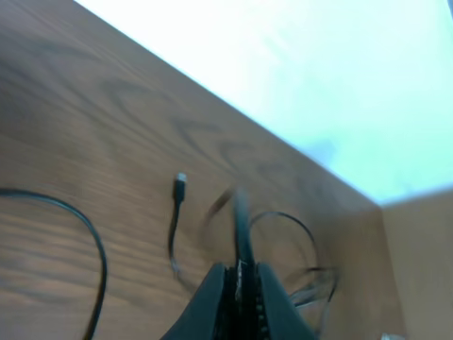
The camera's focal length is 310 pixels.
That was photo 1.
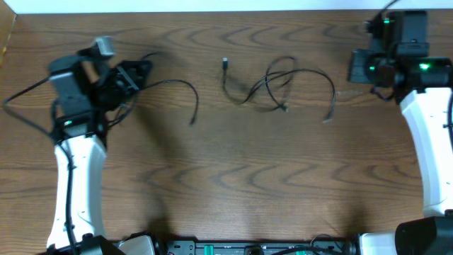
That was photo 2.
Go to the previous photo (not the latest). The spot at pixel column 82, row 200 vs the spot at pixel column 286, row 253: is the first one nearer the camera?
Yes
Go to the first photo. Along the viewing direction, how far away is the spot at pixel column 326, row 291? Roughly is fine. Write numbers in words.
Sixty-four centimetres
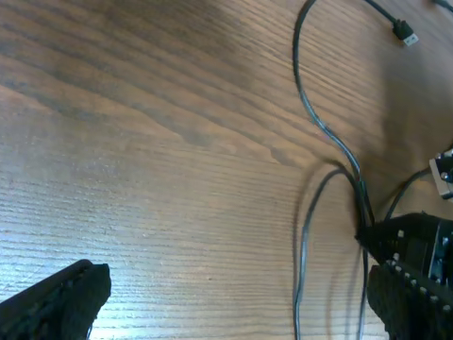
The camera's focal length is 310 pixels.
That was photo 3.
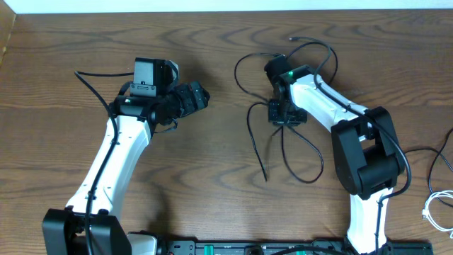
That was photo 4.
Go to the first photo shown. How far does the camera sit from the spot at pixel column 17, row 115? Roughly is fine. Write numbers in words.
Thirty-one centimetres
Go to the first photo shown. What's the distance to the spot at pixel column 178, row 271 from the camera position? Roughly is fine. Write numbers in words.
Thirty-nine centimetres
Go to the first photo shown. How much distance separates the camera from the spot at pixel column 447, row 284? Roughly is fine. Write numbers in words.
Eighty-seven centimetres
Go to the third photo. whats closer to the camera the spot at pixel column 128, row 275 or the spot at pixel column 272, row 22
The spot at pixel column 128, row 275
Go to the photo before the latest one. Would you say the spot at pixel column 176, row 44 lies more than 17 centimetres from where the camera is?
Yes
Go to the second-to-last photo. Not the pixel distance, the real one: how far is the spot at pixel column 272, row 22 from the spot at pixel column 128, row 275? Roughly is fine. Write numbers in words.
Twenty-three centimetres
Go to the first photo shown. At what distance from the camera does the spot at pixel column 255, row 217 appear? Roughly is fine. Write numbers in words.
Fifty-four centimetres
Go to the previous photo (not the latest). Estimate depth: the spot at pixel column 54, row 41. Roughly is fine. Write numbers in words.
Nineteen centimetres
